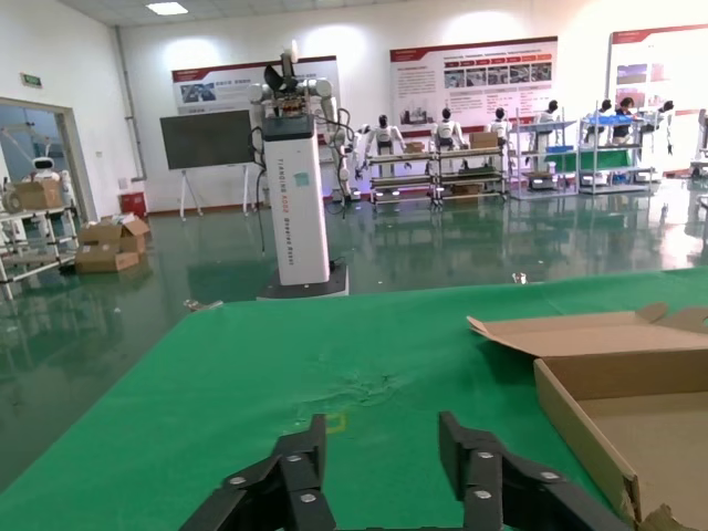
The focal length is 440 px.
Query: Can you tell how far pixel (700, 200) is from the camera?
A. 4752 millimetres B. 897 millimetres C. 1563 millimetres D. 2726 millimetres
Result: A. 4752 millimetres
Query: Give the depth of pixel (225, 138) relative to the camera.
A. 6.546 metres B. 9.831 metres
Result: A. 6.546 metres
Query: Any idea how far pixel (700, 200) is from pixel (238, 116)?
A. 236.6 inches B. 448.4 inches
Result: A. 236.6 inches
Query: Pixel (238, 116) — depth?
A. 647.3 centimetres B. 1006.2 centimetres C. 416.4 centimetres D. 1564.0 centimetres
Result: A. 647.3 centimetres
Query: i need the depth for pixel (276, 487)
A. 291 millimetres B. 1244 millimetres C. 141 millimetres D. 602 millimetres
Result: C. 141 millimetres
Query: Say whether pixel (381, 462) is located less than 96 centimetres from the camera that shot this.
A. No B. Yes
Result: B. Yes
